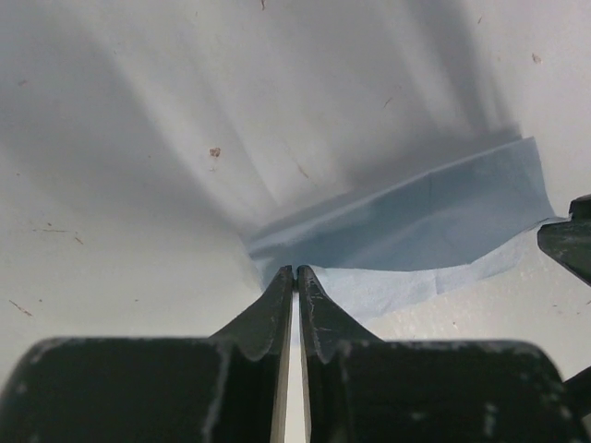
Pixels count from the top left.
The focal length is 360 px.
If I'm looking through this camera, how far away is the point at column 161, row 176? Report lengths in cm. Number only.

14.1

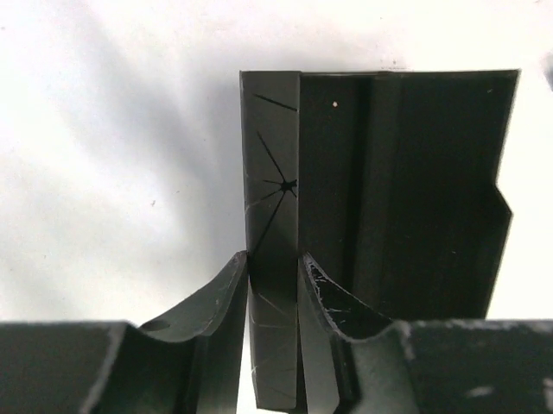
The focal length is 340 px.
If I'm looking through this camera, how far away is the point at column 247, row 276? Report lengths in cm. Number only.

13.6

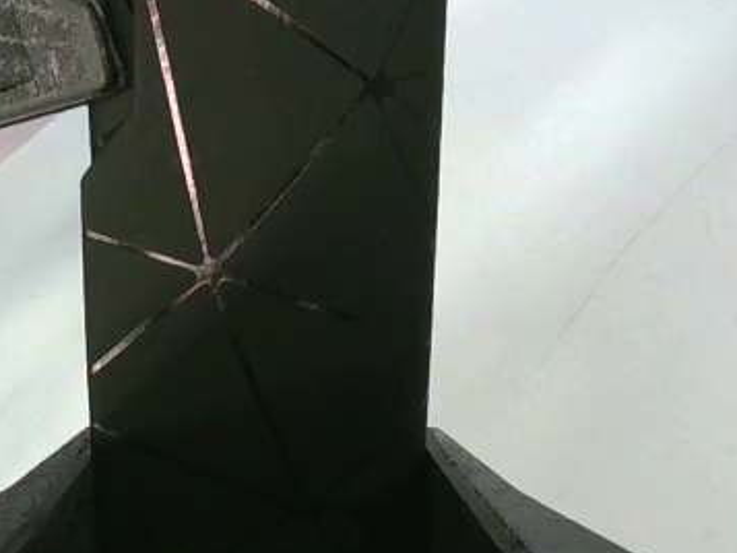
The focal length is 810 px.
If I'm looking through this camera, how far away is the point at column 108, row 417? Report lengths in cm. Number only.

12.0

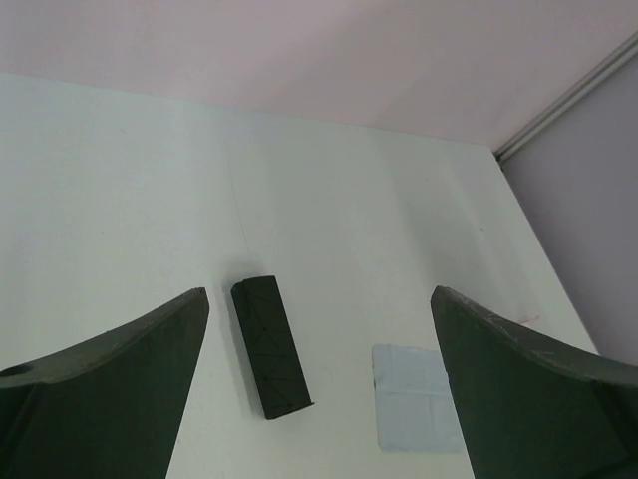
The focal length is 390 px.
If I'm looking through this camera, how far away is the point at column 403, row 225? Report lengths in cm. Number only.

69.1

